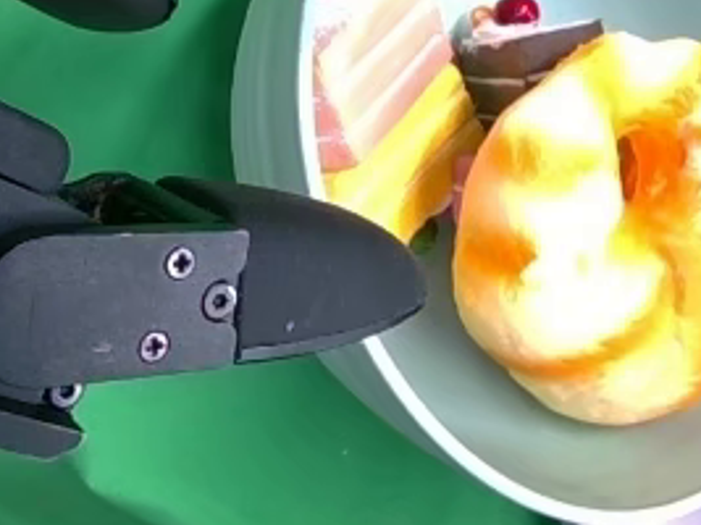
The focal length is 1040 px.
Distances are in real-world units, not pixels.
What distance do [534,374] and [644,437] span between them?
4.0 cm

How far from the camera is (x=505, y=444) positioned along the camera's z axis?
0.28 metres

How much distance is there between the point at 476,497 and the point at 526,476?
0.336 feet

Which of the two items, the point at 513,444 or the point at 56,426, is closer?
the point at 56,426

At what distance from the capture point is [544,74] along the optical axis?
297 millimetres

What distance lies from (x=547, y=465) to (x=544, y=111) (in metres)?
0.09

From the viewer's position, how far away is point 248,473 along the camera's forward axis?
311 mm

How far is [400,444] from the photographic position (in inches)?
13.38

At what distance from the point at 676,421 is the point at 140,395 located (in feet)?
0.49

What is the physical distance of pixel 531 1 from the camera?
1.100ft

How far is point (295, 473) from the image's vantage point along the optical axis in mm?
320

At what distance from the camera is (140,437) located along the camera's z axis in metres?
0.29

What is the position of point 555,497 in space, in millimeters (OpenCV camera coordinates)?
(46, 53, 249)

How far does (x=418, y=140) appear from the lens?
305 millimetres

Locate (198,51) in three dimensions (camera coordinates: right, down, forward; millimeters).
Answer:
(-46, -63, 302)

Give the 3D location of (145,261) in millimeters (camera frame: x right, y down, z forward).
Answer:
(-23, 0, 117)

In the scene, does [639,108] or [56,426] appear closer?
[56,426]

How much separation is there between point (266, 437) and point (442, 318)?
0.06 m

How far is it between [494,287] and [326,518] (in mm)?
97

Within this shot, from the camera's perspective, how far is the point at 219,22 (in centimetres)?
30.6
